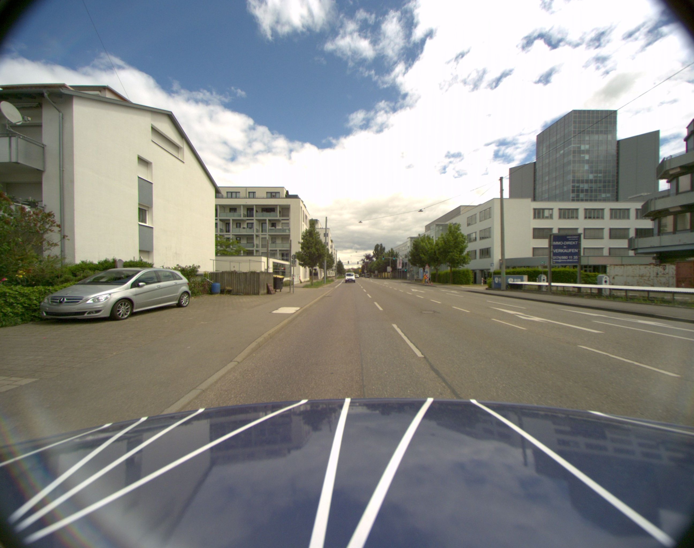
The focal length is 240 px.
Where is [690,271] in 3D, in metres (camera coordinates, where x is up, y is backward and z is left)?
(0.34, -17.66, -24.80)

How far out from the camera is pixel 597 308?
10990 mm

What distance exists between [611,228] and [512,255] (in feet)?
68.5

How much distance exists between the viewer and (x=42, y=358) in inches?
173

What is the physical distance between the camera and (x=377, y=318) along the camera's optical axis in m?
8.80

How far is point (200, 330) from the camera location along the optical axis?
268 inches

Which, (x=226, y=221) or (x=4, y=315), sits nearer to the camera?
(x=4, y=315)

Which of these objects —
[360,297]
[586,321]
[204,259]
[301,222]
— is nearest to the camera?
[586,321]

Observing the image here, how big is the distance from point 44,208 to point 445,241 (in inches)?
1442

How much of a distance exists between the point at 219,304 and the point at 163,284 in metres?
2.37

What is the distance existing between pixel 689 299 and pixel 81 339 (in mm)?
22463

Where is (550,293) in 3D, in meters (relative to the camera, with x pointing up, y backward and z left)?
(-1.14, -16.82, -13.92)

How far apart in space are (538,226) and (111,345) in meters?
58.0

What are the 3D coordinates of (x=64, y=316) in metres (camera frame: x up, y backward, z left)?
(-1.03, -6.29, 7.34)

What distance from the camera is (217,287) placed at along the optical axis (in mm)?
15162

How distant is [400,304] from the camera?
1253 cm

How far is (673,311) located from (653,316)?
1638 millimetres

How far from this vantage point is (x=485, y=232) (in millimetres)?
48386

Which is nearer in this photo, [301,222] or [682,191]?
[682,191]

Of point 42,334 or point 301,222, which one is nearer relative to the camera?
point 42,334

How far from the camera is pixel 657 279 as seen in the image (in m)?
21.7

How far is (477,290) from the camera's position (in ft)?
70.4

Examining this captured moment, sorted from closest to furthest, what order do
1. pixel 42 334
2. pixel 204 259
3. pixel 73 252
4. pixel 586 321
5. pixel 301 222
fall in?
pixel 42 334 → pixel 586 321 → pixel 73 252 → pixel 204 259 → pixel 301 222
